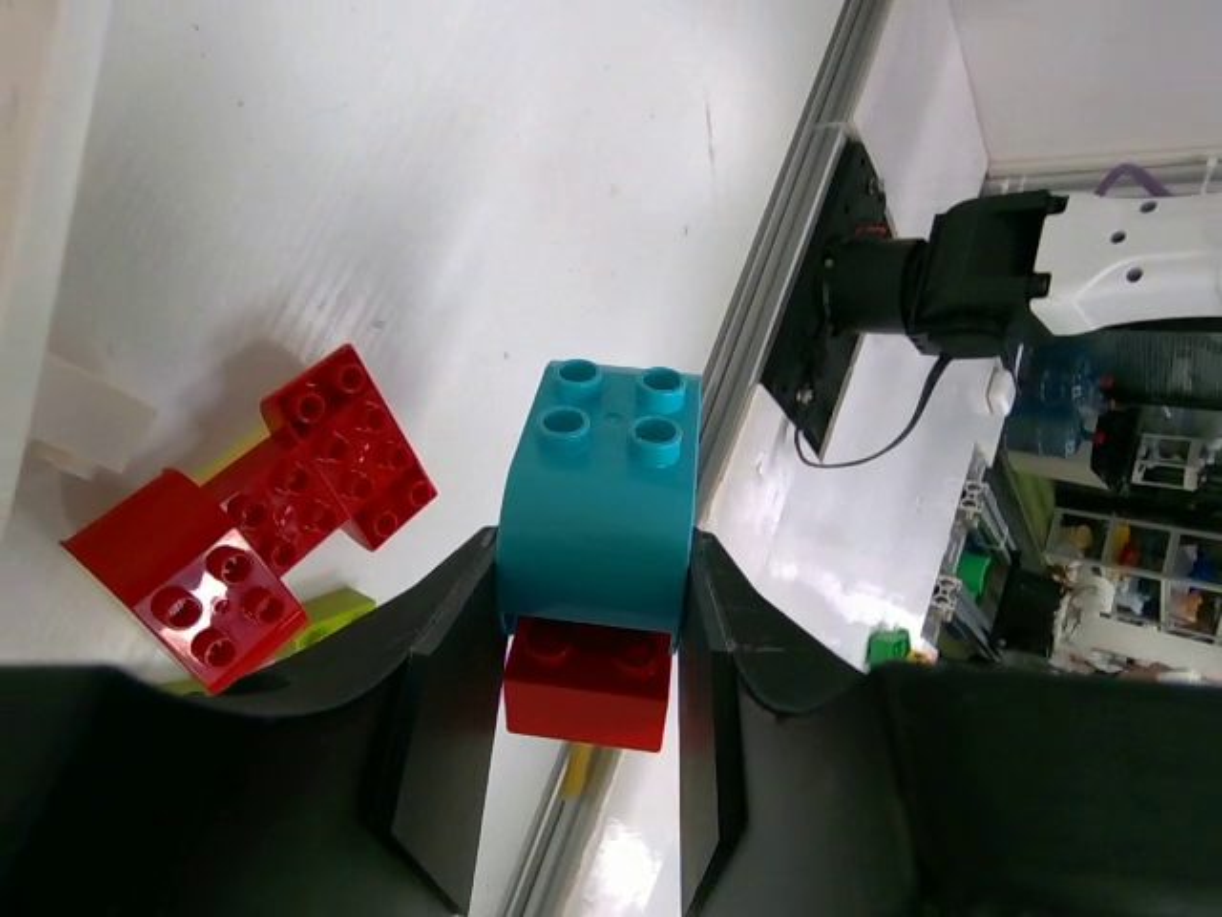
Query: In this picture, how far from the camera is the teal-blue lego located at (600, 491)?
1: 71 mm
2: 41 mm
3: 124 mm
Result: 3
Query: In this picture, how far from the camera is the red lego located at (167, 553)?
1: 1977 mm
2: 188 mm
3: 411 mm
4: 902 mm
Result: 2
Query: The teal-blue lego located at (600, 491) — how wide is it in reality?
1: 56 mm
2: 18 mm
3: 31 mm
4: 10 mm
Result: 3
